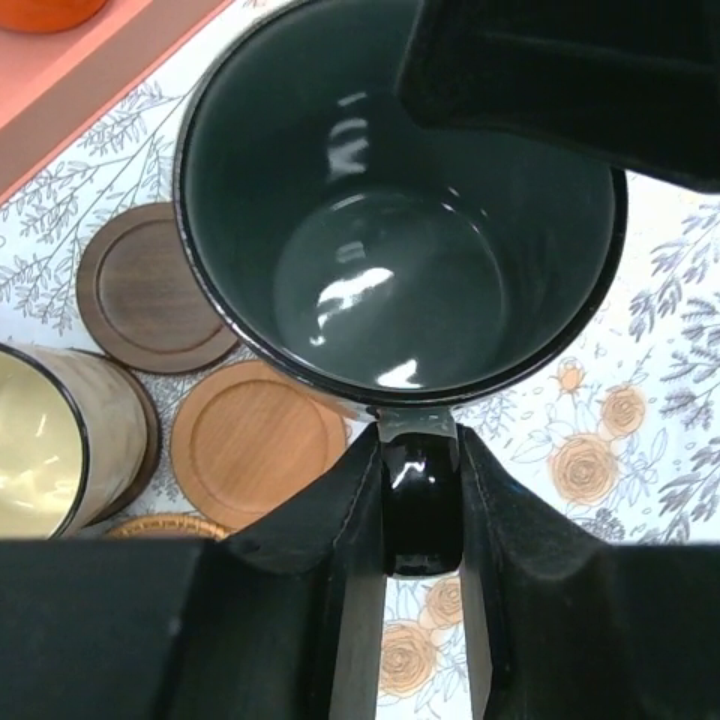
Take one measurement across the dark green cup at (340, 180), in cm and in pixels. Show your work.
Actual size ≈ 8.7 cm
Edge pixels: (208, 71), (554, 356)
Size in the image = sqrt((554 - 208)^2 + (356 - 71)^2) = 448 px
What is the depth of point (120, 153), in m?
0.305
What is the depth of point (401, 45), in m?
0.135
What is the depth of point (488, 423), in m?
0.333
